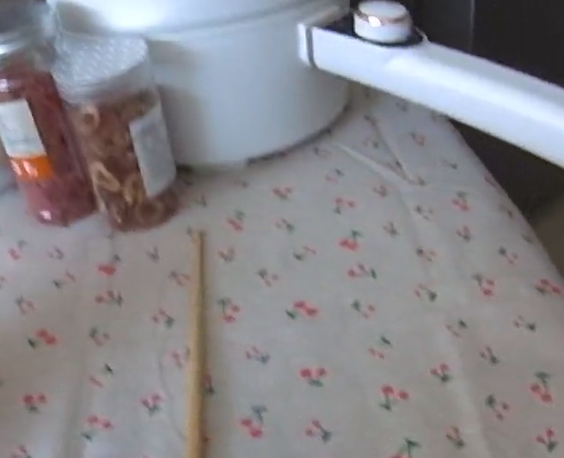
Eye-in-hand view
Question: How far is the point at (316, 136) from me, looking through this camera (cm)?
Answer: ~49.6 centimeters

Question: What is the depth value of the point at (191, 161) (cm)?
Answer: ~44.6 centimeters

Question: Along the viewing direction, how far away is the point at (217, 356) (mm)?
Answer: ~337 millimeters

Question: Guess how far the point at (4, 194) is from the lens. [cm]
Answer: ~46.5 centimeters

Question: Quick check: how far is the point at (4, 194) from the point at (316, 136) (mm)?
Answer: ~247 millimeters

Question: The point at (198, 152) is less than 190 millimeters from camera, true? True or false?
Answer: False

